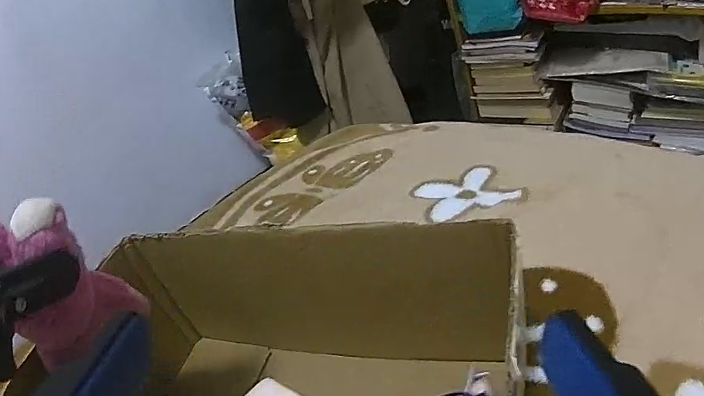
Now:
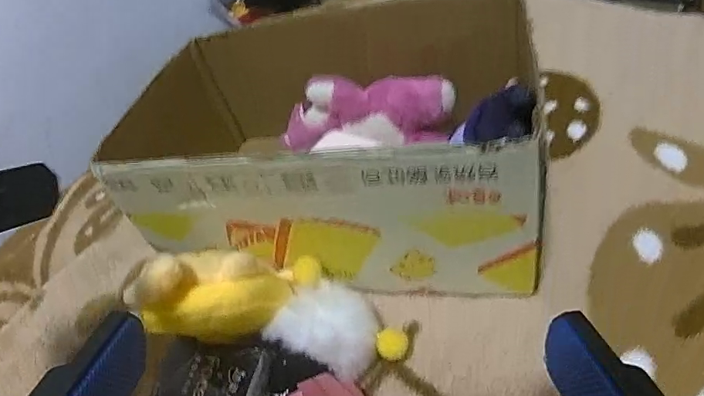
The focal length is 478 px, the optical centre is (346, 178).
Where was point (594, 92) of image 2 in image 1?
[611, 302]
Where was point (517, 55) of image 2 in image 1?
[509, 298]
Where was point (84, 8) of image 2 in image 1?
[87, 111]
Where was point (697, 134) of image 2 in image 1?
out of view
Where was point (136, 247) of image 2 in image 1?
out of view
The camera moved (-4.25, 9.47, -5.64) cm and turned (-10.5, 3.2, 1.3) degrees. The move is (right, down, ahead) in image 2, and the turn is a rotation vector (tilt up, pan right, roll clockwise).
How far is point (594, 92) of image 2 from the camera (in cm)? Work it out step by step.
Same point in image 1: (611, 302)
Lens distortion: too large to triangulate
Estimated depth ≈ 34.4 cm
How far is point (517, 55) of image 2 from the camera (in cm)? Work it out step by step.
Same point in image 1: (509, 298)
Lens distortion: too large to triangulate
Estimated depth ≈ 28.6 cm
